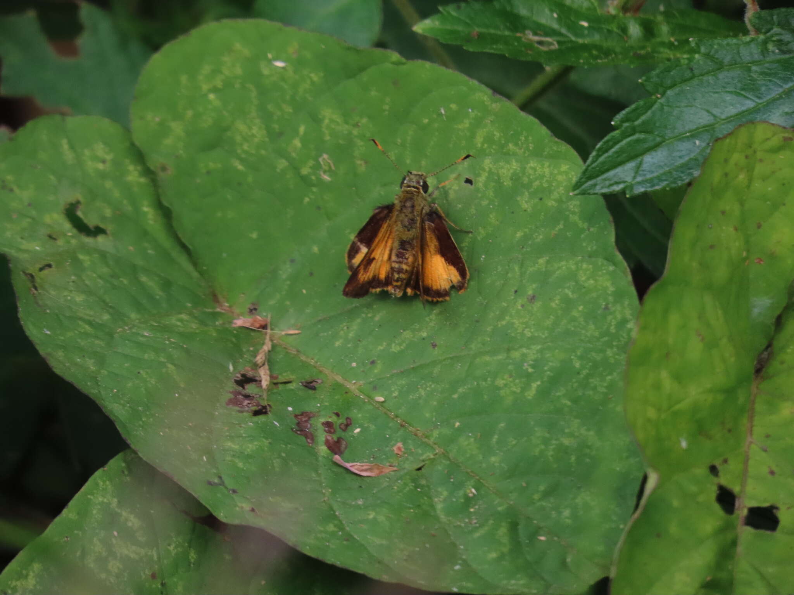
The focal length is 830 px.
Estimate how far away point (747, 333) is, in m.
0.092
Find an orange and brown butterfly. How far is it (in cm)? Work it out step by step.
Pixel: (407, 245)
Opposite edges: (393, 294), (429, 174)
Size in pixels = √((429 - 393)² + (294 - 174)²) = 125 px
Physical size ≈ 1.7 cm
Distance from the camera = focal length × physical size / size in pixels = 830 × 1.7 / 125 = 11.3 cm
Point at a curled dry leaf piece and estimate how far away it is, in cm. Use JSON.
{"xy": [365, 467], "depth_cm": 9.7}
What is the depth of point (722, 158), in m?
0.090
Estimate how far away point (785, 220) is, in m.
0.091
